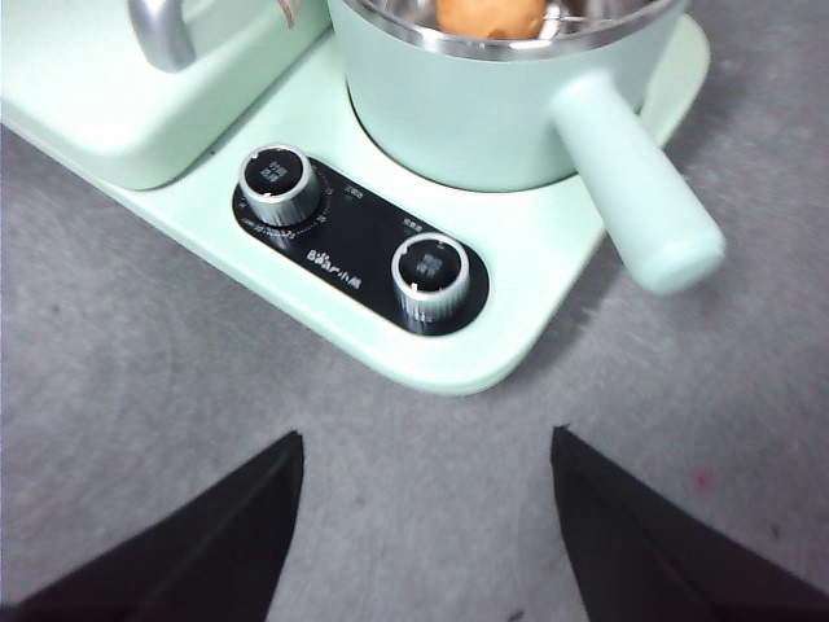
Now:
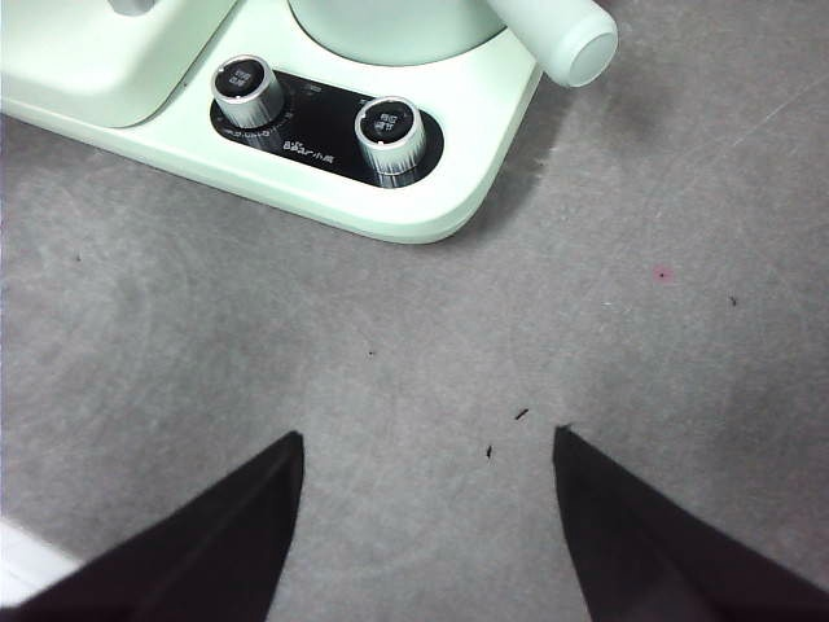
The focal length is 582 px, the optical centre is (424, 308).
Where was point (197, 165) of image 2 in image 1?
[206, 252]
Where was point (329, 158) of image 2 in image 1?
[356, 282]
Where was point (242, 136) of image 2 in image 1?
[264, 232]
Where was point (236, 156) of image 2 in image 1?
[252, 255]
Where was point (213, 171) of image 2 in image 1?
[222, 264]
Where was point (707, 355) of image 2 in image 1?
hidden
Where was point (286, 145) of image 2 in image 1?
[311, 255]
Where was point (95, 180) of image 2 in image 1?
[95, 220]
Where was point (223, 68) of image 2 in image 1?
[257, 153]
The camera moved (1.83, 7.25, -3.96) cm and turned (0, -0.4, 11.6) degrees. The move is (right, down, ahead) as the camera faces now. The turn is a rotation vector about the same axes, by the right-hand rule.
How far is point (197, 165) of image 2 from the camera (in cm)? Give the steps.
Match in image 1: (206, 252)
Lens distortion: small
With the camera's turn undone = (206, 252) rotated by (0, 0.4, -11.6) degrees = (204, 297)
Shift in y = 297 - 165 = 132 px
Pixels from centre = 297 - 308 = -11 px
Depth = (focal length * move down - pixels from centre * move ahead) / shift = (582 * 7.25 - (-11) * (-3.96)) / 132 = (4219.5 - 43.56) / 132 = 4175.94 / 132 = 31.6 cm
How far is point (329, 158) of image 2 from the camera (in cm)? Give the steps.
Match in image 1: (356, 282)
Lens distortion: small
With the camera's turn undone = (356, 282) rotated by (0, 0.4, -11.6) degrees = (356, 296)
Shift in y = 296 - 158 = 138 px
Pixels from centre = 296 - 308 = -12 px
Depth = (focal length * move down - pixels from centre * move ahead) / shift = (582 * 7.25 - (-12) * (-3.96)) / 138 = (4219.5 - 47.52) / 138 = 4171.98 / 138 = 30.2 cm
